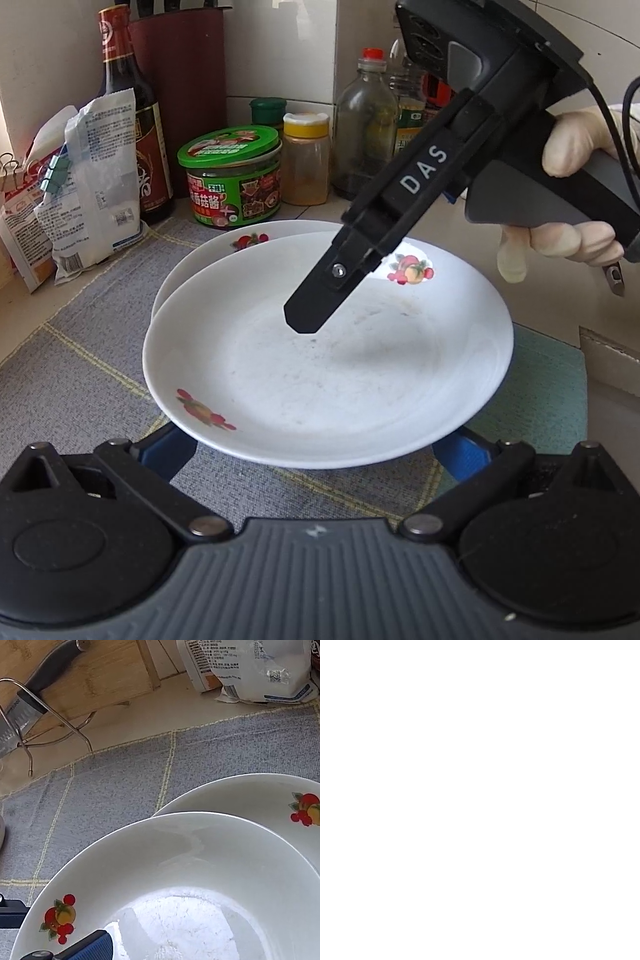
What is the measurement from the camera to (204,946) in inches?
5.77

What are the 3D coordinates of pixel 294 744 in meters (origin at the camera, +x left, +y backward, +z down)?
(-0.107, -0.250, -0.049)

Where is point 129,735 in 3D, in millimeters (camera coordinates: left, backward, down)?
(37, -385, -77)

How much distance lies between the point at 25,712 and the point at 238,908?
37.3 cm

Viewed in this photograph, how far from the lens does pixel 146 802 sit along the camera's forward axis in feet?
0.987

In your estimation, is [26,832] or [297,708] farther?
[26,832]

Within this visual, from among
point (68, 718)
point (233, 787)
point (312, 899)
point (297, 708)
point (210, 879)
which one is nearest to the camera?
point (312, 899)

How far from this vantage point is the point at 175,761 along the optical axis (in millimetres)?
313

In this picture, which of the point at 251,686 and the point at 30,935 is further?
the point at 251,686

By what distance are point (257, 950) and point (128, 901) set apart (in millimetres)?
76

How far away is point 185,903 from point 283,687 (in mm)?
203

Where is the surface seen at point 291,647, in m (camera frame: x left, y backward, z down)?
(-0.099, -0.231, -0.128)

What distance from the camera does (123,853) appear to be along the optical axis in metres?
0.175

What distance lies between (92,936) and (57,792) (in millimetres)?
311

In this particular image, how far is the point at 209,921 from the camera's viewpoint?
0.152 meters

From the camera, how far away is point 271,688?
26.8 cm

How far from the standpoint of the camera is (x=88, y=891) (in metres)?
0.179

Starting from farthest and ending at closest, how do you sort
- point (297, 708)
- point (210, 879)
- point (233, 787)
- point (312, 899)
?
point (297, 708)
point (233, 787)
point (210, 879)
point (312, 899)

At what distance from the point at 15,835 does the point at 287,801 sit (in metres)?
0.350

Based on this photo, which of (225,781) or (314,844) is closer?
(314,844)

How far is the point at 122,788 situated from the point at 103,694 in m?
0.108

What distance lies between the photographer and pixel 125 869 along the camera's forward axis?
176mm

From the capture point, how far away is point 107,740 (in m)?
0.406
